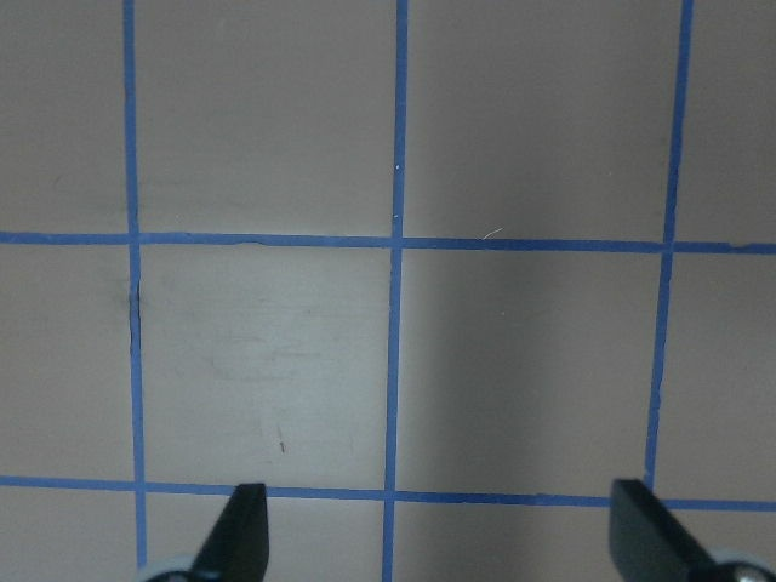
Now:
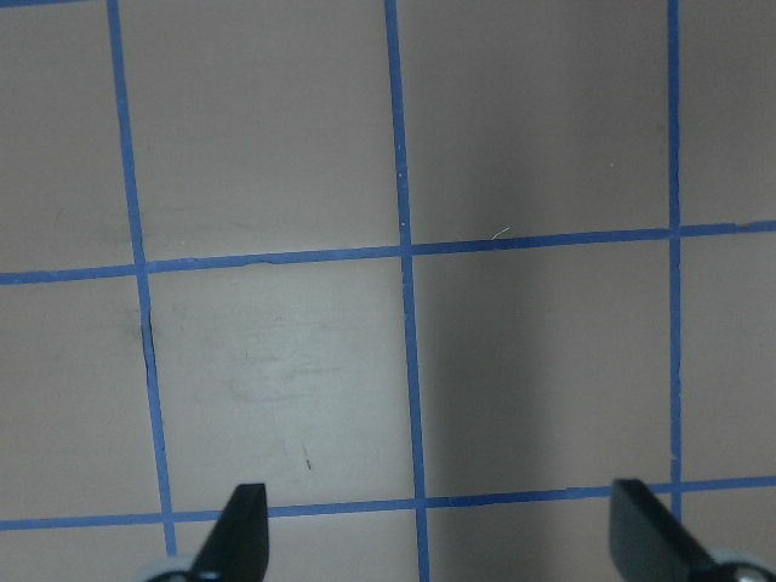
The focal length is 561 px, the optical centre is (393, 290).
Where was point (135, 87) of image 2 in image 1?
[142, 58]
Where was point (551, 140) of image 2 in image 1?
[551, 144]
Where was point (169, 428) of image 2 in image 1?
[148, 398]
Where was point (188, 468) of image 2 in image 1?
[164, 440]
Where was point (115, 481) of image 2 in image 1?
[92, 446]
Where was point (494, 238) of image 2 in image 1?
[485, 237]
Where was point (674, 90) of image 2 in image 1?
[679, 104]
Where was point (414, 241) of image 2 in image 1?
[405, 234]
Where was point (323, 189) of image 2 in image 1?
[319, 175]
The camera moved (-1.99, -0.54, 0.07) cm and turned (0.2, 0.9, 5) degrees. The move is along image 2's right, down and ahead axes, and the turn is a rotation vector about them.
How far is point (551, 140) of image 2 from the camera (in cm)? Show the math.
Same point in image 1: (551, 144)
Lens distortion: small
Corrected for the turn = (551, 144) rotated by (-0.2, -0.9, -5) degrees = (528, 134)
Disparity in x = 528 − 551 = -23 px
Pixels from centre = 528 − 393 = 135 px
Depth = (focal length × move right − pixels from centre × move ahead) / disparity = (561 × (-1.99) − 135 × 0.07) / (-23) = (-1116.39 − 9.45) / (-23) = -1125.84 / (-23) = 48.9 cm
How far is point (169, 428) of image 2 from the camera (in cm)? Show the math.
Same point in image 1: (148, 398)
Lens distortion: small
Corrected for the turn = (148, 398) rotated by (-0.2, -0.9, -5) degrees = (148, 422)
Disparity in x = 148 − 169 = -21 px
Pixels from centre = 148 − 393 = -245 px
Depth = (focal length × move right − pixels from centre × move ahead) / disparity = (561 × (-1.99) − (-245) × 0.07) / (-21) = (-1116.39 − (-17.15)) / (-21) = -1099.24 / (-21) = 52.3 cm
